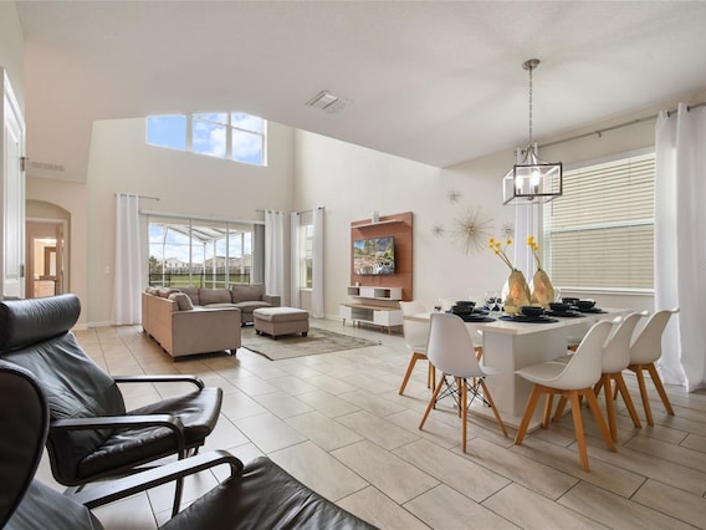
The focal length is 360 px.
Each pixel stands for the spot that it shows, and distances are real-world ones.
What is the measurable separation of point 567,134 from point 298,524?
4.98 meters

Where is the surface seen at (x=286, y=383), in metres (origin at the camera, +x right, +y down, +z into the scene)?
(-0.67, 1.18, 3.56)

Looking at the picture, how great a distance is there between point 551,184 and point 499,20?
1707 mm

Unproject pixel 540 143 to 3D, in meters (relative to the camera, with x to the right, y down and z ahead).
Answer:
(2.40, -1.56, 4.70)

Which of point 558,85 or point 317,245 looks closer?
point 558,85

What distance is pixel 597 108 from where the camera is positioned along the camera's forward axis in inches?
150

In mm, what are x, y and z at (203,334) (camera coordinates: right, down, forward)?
(-1914, 877, 4530)

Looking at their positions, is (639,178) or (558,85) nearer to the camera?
(558,85)

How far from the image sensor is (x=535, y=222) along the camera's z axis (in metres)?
4.64

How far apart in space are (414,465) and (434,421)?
0.67m

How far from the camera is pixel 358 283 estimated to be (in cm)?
765

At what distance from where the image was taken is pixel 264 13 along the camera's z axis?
234 centimetres

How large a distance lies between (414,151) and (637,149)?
8.12ft

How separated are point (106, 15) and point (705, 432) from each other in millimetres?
4946

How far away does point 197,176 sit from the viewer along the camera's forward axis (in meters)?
8.23

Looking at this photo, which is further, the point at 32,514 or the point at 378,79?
the point at 378,79

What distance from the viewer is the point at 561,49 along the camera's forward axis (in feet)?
9.05

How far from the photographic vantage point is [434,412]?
9.47ft

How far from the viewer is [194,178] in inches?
323

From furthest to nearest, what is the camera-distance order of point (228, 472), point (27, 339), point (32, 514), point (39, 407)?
point (228, 472) > point (27, 339) > point (32, 514) > point (39, 407)

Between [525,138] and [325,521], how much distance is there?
15.9 ft

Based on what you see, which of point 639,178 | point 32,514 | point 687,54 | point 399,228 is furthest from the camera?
point 399,228

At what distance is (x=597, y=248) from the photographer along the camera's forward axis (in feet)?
14.0
